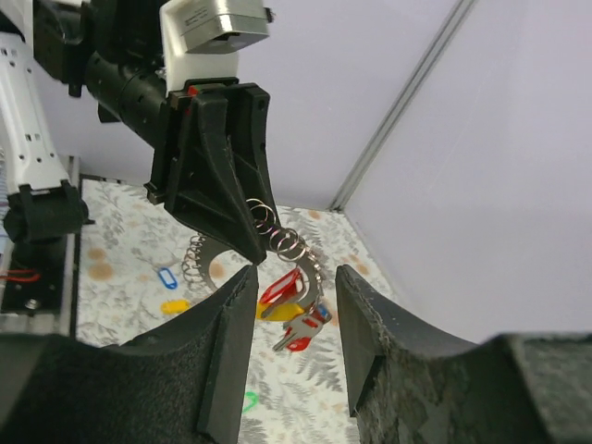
(1) Tell me the sideways offset of the yellow tag at (284, 312) relative to the end effector. Report lengths in m. A rough figure will do.
Solution: 0.01 m to the left
(2) Determine the axial distance between the fingertips and the yellow tag at (284, 312). Report lengths in m. A rough figure will do.
Solution: 0.03 m
